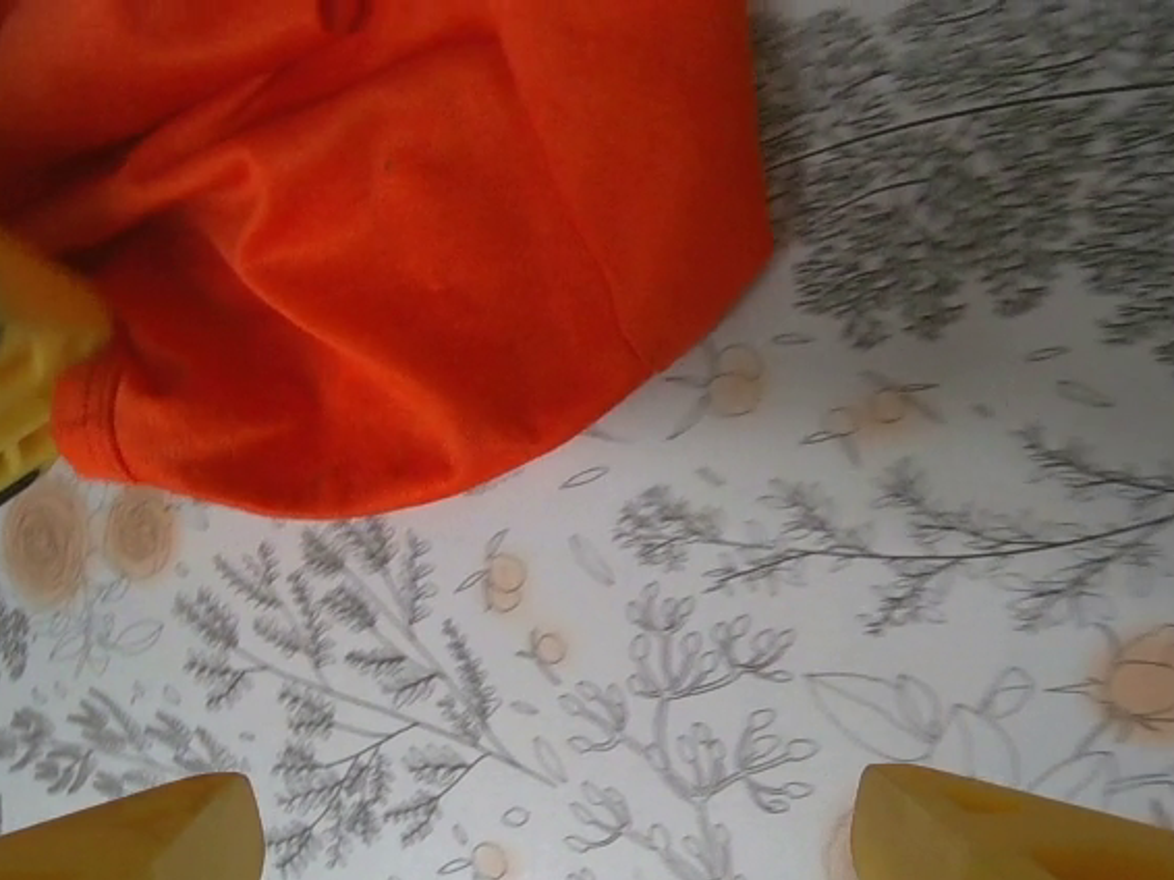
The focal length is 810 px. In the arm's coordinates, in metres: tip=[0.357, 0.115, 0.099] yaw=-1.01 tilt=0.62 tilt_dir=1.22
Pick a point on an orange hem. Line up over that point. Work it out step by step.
Orange hem: at (417, 250)
Spot straight below the gripper: (713, 676)
Gap right in the picture ≈ -0.058 m
Gap up in the picture ≈ 0.093 m
Picture right, in the arm's axes = (cos(yaw), sin(yaw)) = (cos(-1.01), sin(-1.01)) = (0.532, -0.847)
Picture up, in the arm's axes = (-sin(yaw), cos(yaw)) = (0.847, 0.532)
Move = gap right × picture right + gap up × picture up = -0.058 × (0.532, -0.847) + 0.093 × (0.847, 0.532) = (0.048, 0.099) m
Goal = tip + move = (0.357, 0.115) + (0.048, 0.099) = (0.405, 0.214) m
Distance to move = √(0.048² + 0.099²) = 0.110 m
Already lined up (within 0.02 m)? 0.110 ≥ 0.02, so no
